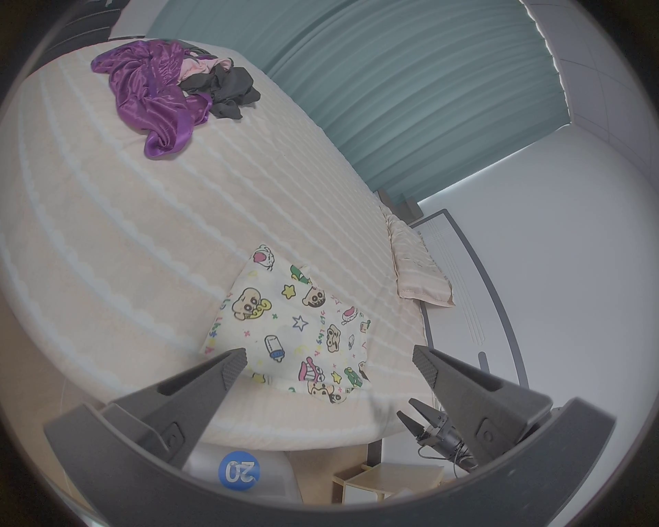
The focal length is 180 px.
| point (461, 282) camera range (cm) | 92.8 |
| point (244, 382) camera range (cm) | 18.4 |
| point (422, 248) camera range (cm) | 115.9 |
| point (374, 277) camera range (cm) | 62.9 |
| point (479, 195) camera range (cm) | 116.0 |
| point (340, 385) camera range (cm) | 26.1 |
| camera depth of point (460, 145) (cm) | 116.2 |
